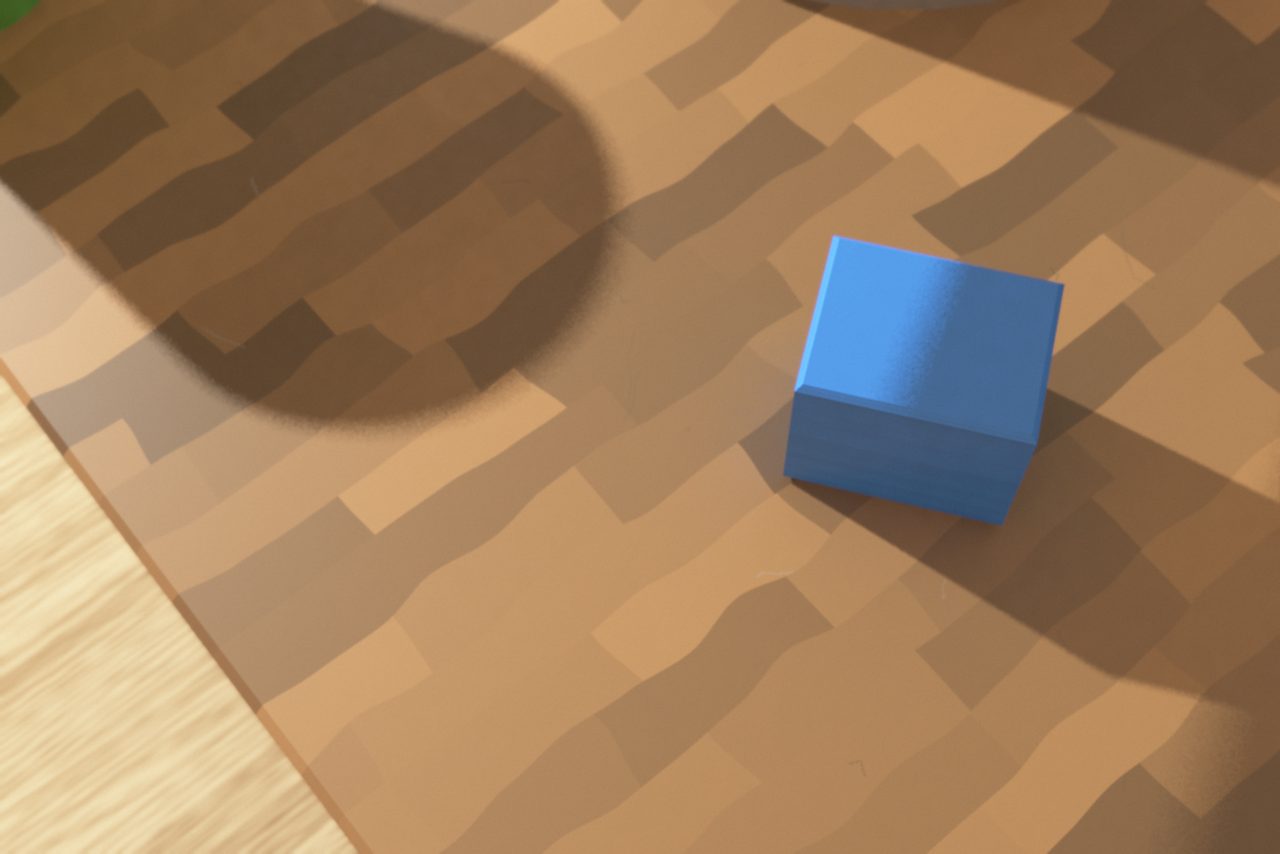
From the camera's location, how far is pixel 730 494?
0.328m

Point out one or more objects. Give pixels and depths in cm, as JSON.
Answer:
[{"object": "block", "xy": [923, 380], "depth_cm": 29.7}]

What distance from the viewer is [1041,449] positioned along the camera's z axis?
1.089ft

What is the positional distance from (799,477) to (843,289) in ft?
0.136

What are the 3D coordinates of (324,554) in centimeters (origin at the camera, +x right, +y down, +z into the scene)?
(-6.1, 2.5, 32.4)

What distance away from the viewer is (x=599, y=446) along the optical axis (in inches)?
13.14

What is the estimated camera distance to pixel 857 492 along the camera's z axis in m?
0.327

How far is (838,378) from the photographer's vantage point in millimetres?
298

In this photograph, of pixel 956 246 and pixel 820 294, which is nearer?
pixel 820 294

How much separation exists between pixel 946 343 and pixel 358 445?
0.118 meters

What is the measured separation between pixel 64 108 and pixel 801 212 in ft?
0.548

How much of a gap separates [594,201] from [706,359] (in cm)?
4.6

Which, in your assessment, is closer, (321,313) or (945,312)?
(945,312)

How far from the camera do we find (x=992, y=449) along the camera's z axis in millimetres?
298

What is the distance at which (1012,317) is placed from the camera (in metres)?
0.303

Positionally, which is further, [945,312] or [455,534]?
[455,534]

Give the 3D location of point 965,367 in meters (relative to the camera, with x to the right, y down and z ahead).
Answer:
(0.058, -0.011, 0.298)

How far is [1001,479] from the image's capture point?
307 mm
